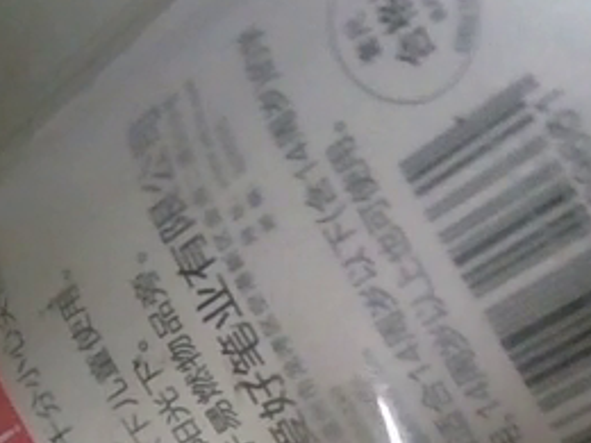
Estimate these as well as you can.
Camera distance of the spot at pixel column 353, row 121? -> 3.6 inches
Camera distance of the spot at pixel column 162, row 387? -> 3.8 inches
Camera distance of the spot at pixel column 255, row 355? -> 3.6 inches
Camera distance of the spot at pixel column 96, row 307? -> 4.0 inches
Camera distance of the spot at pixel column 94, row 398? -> 4.0 inches
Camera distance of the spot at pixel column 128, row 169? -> 4.1 inches
